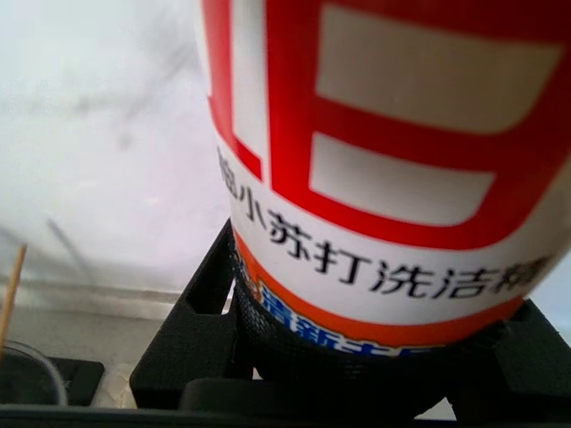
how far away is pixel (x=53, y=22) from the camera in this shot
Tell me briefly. Maybe 9.0 inches.
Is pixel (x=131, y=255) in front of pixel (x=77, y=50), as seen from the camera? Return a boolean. false
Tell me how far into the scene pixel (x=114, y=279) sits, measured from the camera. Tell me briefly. It's roughly 16.7 inches from the lens.
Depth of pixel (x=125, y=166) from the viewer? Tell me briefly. It's roughly 12.0 inches from the lens.
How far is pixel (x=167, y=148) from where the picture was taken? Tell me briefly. The camera is 11.3 inches from pixel (x=167, y=148).
